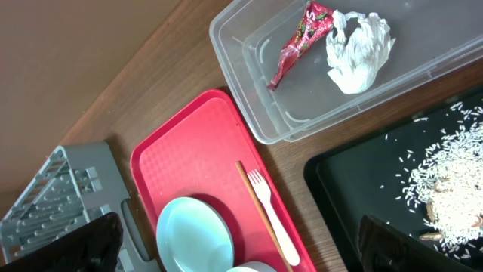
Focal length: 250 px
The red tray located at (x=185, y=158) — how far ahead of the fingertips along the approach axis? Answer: The approach depth from the fingertips to the red tray located at (x=185, y=158) is about 351 mm.
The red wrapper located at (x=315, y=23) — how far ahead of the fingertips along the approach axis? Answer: The approach depth from the fingertips to the red wrapper located at (x=315, y=23) is about 304 mm.
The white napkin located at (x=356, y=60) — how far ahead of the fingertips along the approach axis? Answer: The approach depth from the fingertips to the white napkin located at (x=356, y=60) is about 239 mm.
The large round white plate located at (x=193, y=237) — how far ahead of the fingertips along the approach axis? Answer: The approach depth from the fingertips to the large round white plate located at (x=193, y=237) is about 279 mm.
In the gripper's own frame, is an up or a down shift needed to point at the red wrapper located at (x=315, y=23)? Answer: In gripper coordinates, pointing straight at the red wrapper located at (x=315, y=23) requires the gripper to move up.
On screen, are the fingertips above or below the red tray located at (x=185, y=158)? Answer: The fingertips appear below the red tray located at (x=185, y=158) in the image.
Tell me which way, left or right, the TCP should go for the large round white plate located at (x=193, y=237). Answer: In this image, the large round white plate located at (x=193, y=237) sits on the gripper's left.
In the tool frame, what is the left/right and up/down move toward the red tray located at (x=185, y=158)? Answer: To center the red tray located at (x=185, y=158) on the tool axis, the gripper moves 109 mm to the left and 172 mm down.
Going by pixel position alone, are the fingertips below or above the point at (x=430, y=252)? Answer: The fingertips appear above the point at (x=430, y=252) in the shot.
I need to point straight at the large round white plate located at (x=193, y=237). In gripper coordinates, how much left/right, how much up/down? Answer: The in-plane displacement from the gripper axis to the large round white plate located at (x=193, y=237) amounts to 91 mm to the left and 309 mm down.
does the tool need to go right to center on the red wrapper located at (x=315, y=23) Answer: Yes
